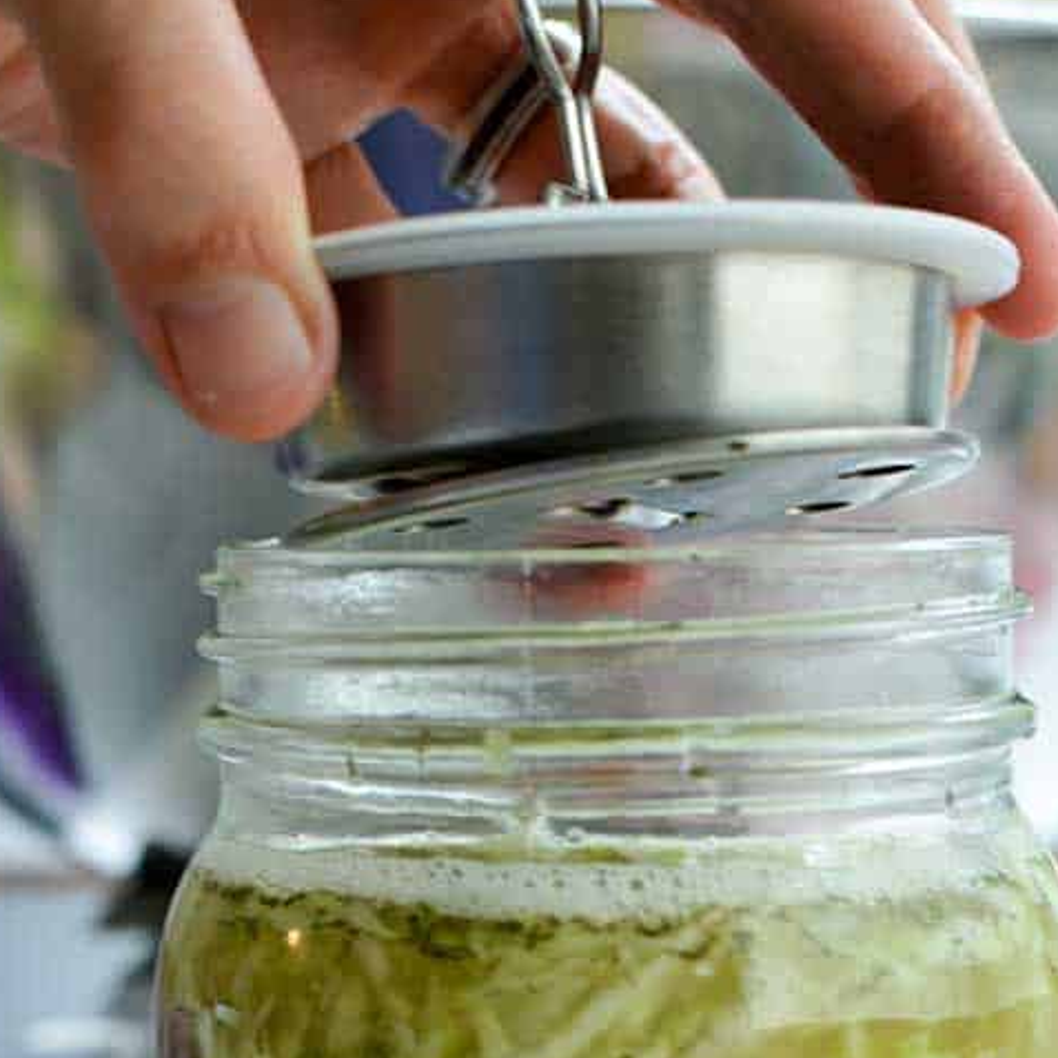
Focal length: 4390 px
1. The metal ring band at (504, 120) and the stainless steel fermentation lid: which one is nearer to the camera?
The stainless steel fermentation lid.
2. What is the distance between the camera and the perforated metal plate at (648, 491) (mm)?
~456 millimetres.
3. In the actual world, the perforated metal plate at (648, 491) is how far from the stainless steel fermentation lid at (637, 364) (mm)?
~26 millimetres.
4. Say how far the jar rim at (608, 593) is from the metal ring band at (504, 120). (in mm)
~107 millimetres.
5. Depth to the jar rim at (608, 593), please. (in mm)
~464 millimetres.
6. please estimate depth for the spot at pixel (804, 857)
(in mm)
~464 millimetres.
